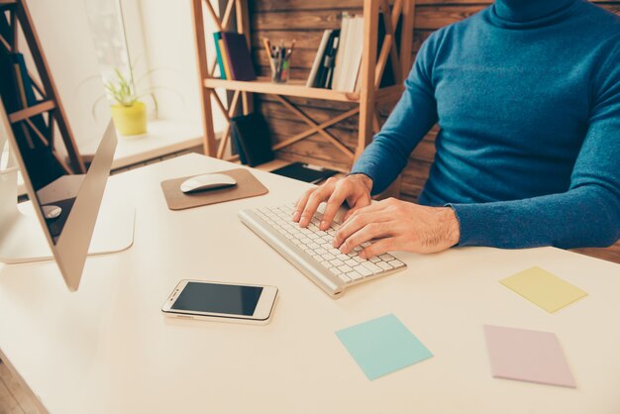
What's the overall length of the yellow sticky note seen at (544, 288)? 101 mm.
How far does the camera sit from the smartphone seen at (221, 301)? 635 mm.
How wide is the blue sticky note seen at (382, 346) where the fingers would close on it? 67 mm.
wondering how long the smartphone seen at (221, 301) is 127 mm.
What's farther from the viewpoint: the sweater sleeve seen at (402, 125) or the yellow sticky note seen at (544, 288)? The sweater sleeve.
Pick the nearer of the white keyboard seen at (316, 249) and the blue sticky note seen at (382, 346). The blue sticky note.
